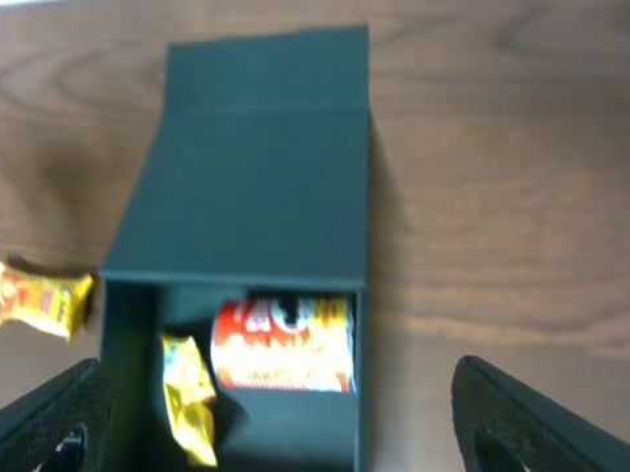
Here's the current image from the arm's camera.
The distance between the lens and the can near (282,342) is 30 cm.
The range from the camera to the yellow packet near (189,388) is 35 cm.
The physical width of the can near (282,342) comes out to 6 cm.
